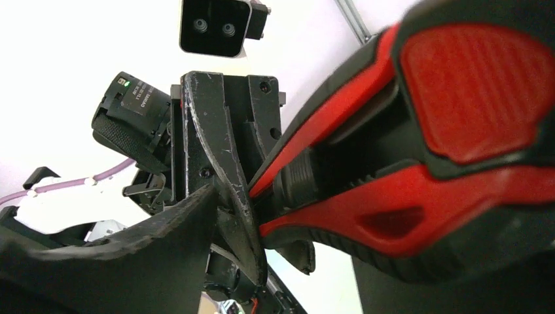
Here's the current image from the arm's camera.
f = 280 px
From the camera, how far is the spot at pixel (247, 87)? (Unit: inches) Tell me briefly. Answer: The spot at pixel (247, 87) has a depth from the camera of 7.2 inches.
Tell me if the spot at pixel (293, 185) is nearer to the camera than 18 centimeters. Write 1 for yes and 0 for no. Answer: 1
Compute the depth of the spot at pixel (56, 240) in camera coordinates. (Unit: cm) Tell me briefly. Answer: The camera is separated from the spot at pixel (56, 240) by 38.4 centimeters.
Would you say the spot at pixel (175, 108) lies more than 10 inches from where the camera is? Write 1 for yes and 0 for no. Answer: 0
